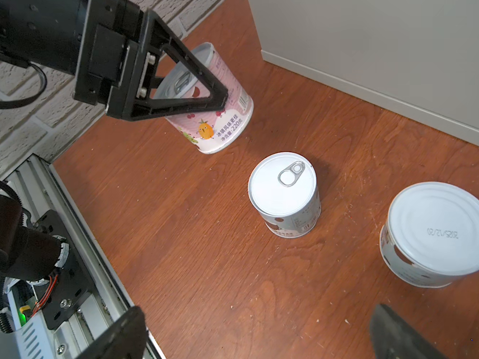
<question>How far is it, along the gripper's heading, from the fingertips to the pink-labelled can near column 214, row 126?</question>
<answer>15 centimetres</answer>
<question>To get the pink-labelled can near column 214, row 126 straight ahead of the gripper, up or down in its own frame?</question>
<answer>up</answer>
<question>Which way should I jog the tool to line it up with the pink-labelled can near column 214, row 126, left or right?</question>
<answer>left</answer>
